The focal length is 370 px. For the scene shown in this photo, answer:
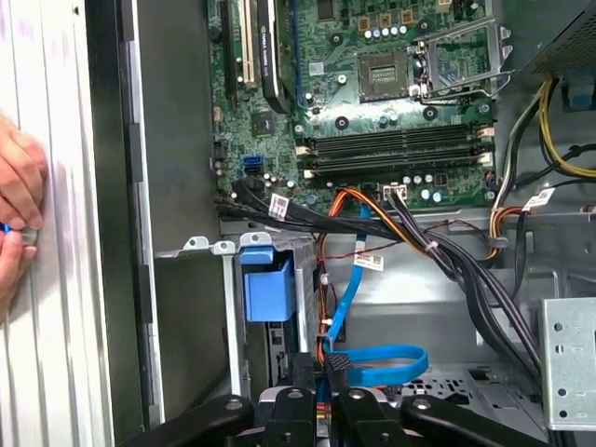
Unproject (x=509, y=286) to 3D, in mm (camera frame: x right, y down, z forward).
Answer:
(145, 39, 249)

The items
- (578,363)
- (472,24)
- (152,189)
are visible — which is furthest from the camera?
(472,24)

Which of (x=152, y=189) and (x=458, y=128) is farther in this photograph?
(x=458, y=128)

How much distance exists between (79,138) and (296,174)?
0.825 ft

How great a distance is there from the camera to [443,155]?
0.307 metres

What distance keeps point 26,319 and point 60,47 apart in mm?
309

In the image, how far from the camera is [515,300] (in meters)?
0.237

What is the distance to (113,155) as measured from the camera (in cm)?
19.5

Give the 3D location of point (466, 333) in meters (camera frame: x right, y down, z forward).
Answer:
(0.152, 0.094, 0.329)

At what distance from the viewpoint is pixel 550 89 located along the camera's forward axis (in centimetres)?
28.5

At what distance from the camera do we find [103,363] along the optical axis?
0.400m

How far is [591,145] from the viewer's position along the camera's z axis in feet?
0.981

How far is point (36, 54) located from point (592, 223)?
0.531m

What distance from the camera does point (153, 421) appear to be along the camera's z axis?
199 mm

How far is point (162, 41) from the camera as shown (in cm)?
24.6

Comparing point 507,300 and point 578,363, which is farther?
point 507,300

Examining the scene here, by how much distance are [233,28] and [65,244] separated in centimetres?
29.1
